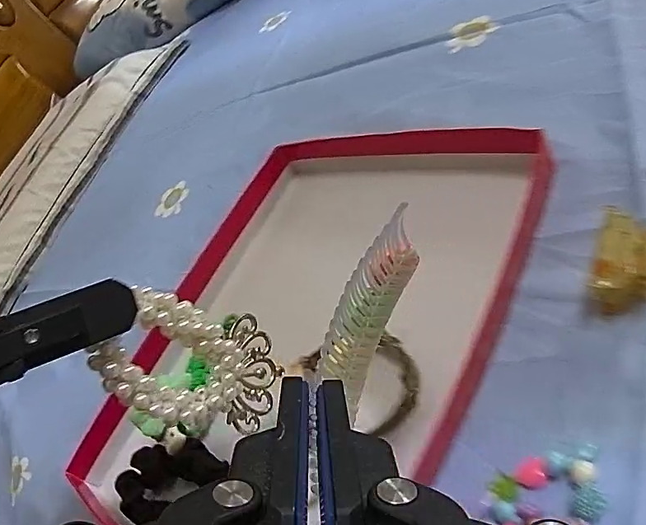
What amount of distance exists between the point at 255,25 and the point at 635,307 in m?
0.661

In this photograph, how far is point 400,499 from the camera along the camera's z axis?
0.077 metres

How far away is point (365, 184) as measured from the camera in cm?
34.0

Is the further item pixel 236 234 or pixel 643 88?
pixel 236 234

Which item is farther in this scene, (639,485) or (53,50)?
(53,50)

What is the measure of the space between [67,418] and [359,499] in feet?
1.218

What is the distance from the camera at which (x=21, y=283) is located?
614 millimetres

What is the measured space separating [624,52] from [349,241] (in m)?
0.225

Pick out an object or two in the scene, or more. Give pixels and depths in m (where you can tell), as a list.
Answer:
- clip (624,264): 0.185 m
- comb (373,297)

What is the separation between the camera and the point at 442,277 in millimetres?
261

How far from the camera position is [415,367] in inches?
9.21

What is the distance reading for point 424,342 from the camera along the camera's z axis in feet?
0.796

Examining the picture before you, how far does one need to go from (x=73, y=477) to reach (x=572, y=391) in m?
0.294

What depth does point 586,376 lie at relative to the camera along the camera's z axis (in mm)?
189

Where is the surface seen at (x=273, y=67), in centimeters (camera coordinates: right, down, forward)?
(-5.6, -22.2, 54.7)

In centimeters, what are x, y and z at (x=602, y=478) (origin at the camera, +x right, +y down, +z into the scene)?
(10.7, 8.1, 15.9)

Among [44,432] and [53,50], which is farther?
[53,50]

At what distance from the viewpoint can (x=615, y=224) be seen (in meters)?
0.197
